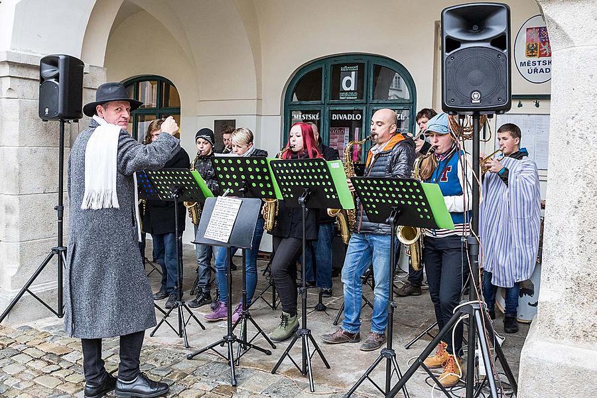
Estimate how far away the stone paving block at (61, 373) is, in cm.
388.3
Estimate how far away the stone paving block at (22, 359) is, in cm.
415.6
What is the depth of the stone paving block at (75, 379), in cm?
379.9
